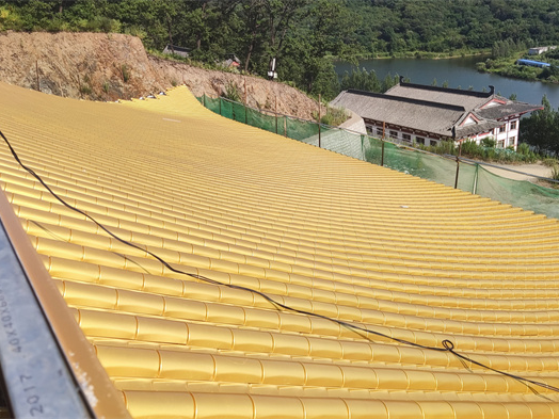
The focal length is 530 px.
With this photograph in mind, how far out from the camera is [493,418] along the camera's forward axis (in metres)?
3.13

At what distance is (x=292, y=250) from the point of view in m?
5.25

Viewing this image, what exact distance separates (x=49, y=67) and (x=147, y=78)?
12.0 feet

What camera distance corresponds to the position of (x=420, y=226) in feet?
25.4

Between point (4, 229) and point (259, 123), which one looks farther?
point (259, 123)

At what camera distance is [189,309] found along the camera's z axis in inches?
125

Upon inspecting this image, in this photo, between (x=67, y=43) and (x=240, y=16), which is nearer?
(x=67, y=43)

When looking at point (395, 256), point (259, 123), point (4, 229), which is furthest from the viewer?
point (259, 123)

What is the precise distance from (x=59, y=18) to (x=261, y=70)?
1384 cm

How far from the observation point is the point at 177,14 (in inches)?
1424

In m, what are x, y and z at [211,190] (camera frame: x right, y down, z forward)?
(-0.86, -0.25, 6.83)

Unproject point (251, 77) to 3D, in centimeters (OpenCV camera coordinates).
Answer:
(-138, -651, 2609)

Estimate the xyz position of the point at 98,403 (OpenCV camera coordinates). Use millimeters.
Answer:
(-477, 514, 1426)

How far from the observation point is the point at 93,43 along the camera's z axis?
2101 centimetres

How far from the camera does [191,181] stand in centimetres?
696

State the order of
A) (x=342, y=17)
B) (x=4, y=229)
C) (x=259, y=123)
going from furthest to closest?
(x=342, y=17) > (x=259, y=123) > (x=4, y=229)

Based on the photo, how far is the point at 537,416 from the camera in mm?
3298

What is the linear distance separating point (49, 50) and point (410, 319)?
763 inches

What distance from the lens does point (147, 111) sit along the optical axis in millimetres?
15245

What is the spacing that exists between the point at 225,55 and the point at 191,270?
103ft

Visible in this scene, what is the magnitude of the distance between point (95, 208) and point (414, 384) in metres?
2.82

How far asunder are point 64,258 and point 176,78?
21.9 metres

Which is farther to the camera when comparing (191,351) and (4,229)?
(191,351)
